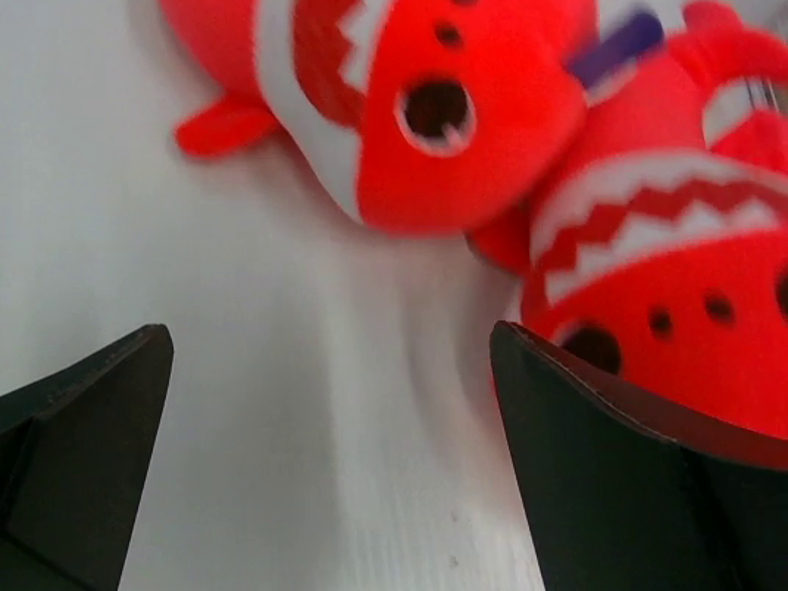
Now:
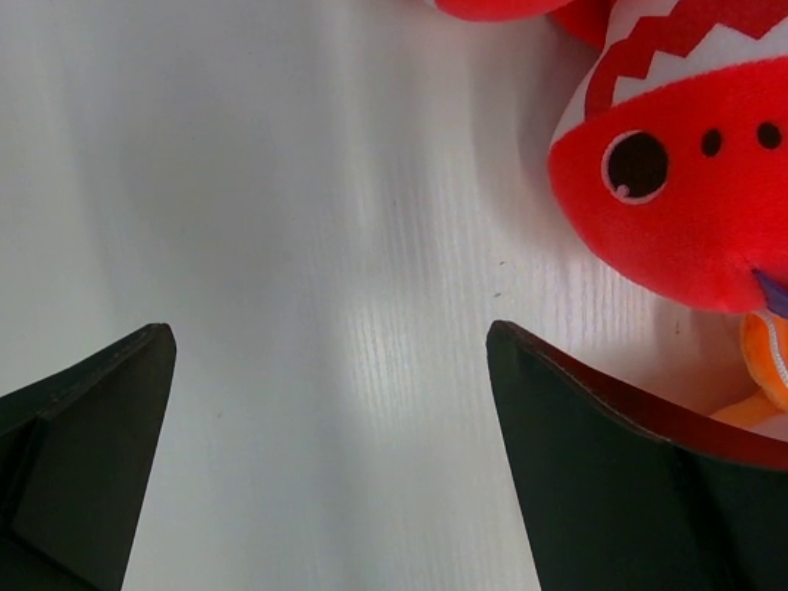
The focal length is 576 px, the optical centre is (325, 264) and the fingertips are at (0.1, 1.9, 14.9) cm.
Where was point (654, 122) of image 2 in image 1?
[596, 309]
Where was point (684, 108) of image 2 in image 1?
[621, 292]
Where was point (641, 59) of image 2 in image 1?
[567, 257]
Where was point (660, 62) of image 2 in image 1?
[587, 255]
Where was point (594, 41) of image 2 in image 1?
[520, 265]
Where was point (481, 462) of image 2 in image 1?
out of view
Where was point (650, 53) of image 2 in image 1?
[575, 250]
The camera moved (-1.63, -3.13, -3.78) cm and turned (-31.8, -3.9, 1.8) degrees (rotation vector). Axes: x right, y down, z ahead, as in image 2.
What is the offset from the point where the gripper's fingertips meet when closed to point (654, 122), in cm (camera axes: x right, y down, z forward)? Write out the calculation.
Match in image 1: (596, 309)
Lens distortion: small
Without the rotation = (596, 309) rotated by (31.8, 3.9, -1.8) degrees = (682, -50)
Disparity in y = -50 - 122 = -172 px
Pixels from centre = -50 - 264 = -314 px
Depth = (focal length × move down - pixels from centre × move ahead) / disparity = (576 × (-3.13) - (-314) × (-3.78)) / (-172) = (-1802.88 - 1186.92) / (-172) = -2989.8 / (-172) = 17.4 cm
Right of the camera ≈ 10.1 cm
Down from the camera ≈ -4.3 cm
From the fingertips = (right, down, depth) - fingertips = (10.1, -4.3, 17.4) - (0.1, 1.9, 14.9) = (10.0, -6.2, 2.5) cm
Would closing now pinch that exact spot? no
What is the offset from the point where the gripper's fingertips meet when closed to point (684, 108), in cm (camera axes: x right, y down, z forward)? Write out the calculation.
Match in image 1: (621, 292)
Lens distortion: small
Without the rotation = (621, 292) rotated by (31.8, 3.9, -1.8) degrees = (718, -75)
Disparity in y = -75 - 108 = -183 px
Pixels from centre = -75 - 264 = -339 px
Depth = (focal length × move down - pixels from centre × move ahead) / disparity = (576 × (-3.13) - (-339) × (-3.78)) / (-183) = (-1802.88 - 1281.42) / (-183) = -3084.3 / (-183) = 16.9 cm
Right of the camera = (x - centre x) × depth / focal length = (684 - 325) × 16.9 / 576 = 10.5 cm
Down from the camera = (y - centre y) × depth / focal length = (108 - 264) × 16.9 / 576 = -4.6 cm
From the fingertips = (right, down, depth) - fingertips = (10.5, -4.6, 16.9) - (0.1, 1.9, 14.9) = (10.4, -6.5, 2.0) cm
Would closing now pinch that exact spot? no
